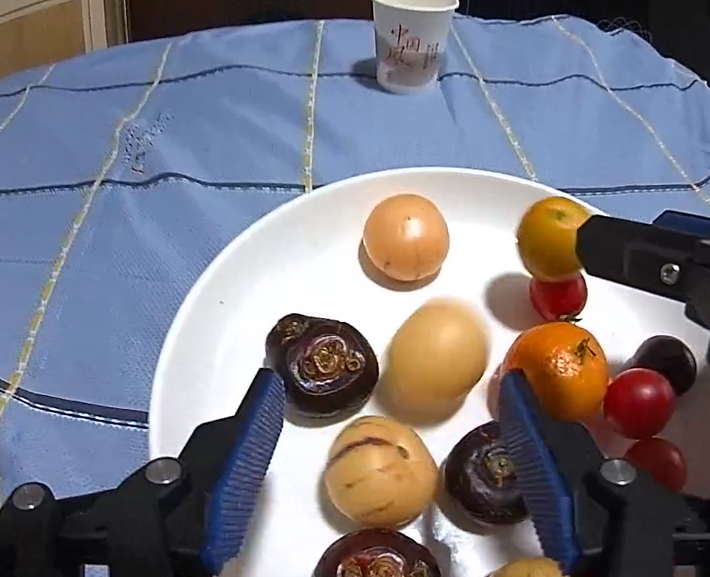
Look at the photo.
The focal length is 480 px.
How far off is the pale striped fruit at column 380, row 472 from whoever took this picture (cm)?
I'd say 14.8cm.

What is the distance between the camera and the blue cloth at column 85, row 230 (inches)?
Roughly 10.6in.

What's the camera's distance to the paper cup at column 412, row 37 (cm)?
Approximately 33.8cm.

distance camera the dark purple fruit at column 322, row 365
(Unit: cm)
18.4cm.

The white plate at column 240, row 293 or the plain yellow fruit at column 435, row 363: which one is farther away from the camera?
The white plate, by depth.

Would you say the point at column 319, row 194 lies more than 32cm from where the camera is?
No

